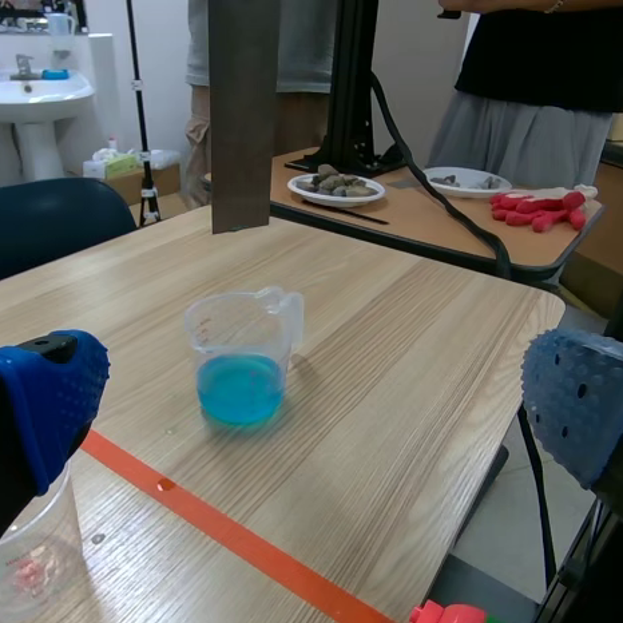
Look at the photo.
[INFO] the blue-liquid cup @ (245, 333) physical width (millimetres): 78
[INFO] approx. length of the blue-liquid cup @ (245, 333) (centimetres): 11
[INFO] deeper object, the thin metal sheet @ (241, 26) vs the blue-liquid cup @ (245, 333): blue-liquid cup
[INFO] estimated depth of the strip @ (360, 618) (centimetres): 31
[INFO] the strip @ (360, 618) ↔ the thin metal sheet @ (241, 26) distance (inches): 14
